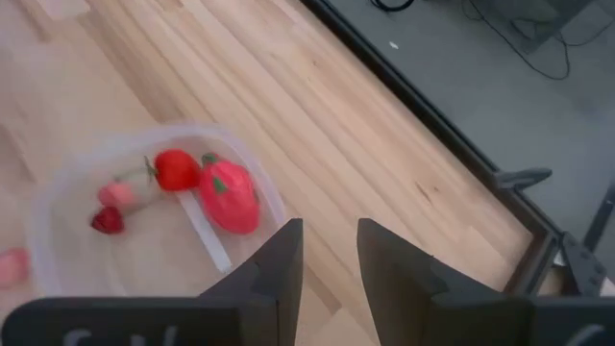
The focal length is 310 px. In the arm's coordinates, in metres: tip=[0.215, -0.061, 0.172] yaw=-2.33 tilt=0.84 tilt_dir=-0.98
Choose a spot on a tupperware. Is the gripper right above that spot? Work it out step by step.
Tupperware: pixel (58, 206)
Spot straight below the gripper: (266, 287)
Gap right in the picture ≈ -0.181 m
Gap up in the picture ≈ 0.058 m
Picture right, in the arm's axes = (cos(yaw), sin(yaw)) = (cos(-2.33), sin(-2.33)) = (-0.688, -0.725)
Picture up, in the arm's axes = (-sin(yaw), cos(yaw)) = (0.725, -0.688)
Move = gap right * picture right + gap up * picture up = -0.181 * (-0.688, -0.725) + 0.058 * (0.725, -0.688) = (0.167, 0.091) m
New position = tip + move = (0.215, -0.061) + (0.167, 0.091) = (0.382, 0.030) m
Distance to move = sqrt(0.167^2 + 0.091^2) = 0.190 m
Lined up (within 0.02 m)? 0.190 >= 0.02, so no
